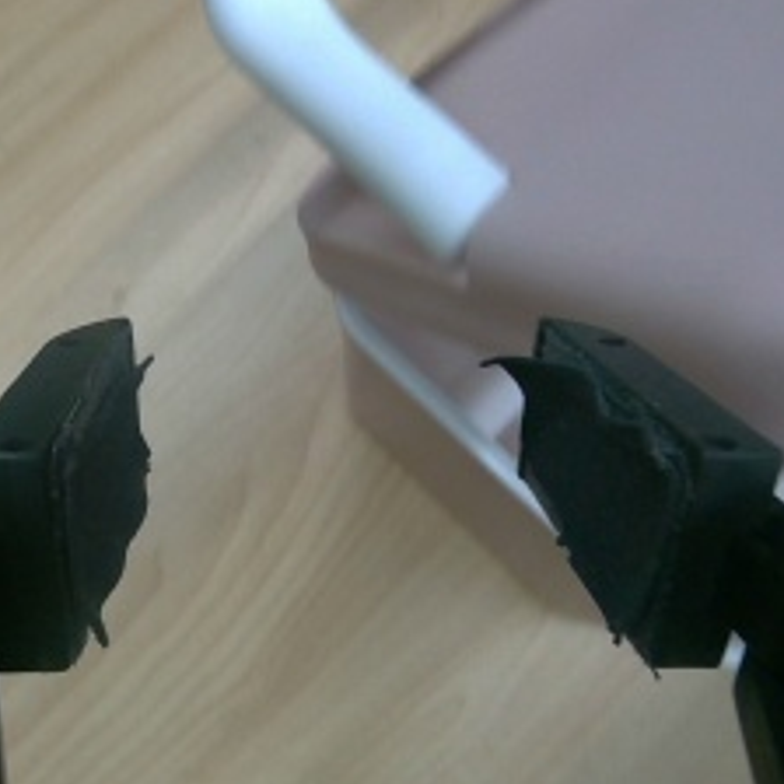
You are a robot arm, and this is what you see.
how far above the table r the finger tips I'd estimate 22.8 cm.
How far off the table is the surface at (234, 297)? Its height is 0.0 cm.
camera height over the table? The camera is at 33.1 cm.
